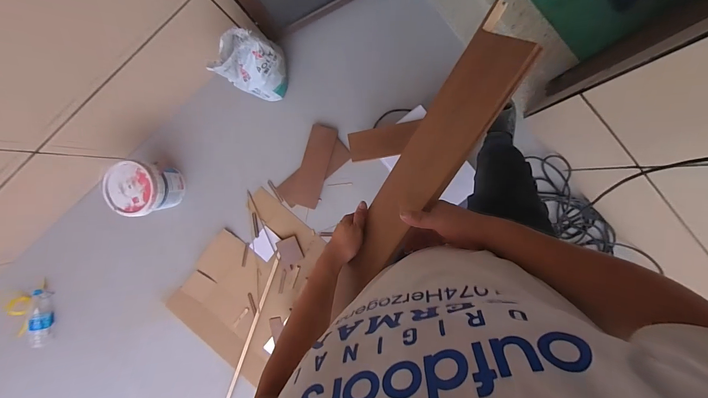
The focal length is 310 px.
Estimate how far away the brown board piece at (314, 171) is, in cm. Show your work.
Edge pixels: (328, 126), (300, 205)
Actual size ≈ 40.8 cm
Apparent size = √((328 - 300)² + (205 - 126)²) = 84 px
Distance = focal length × actual size / apparent size = 310 × 40.8 / 84 = 150.6 cm
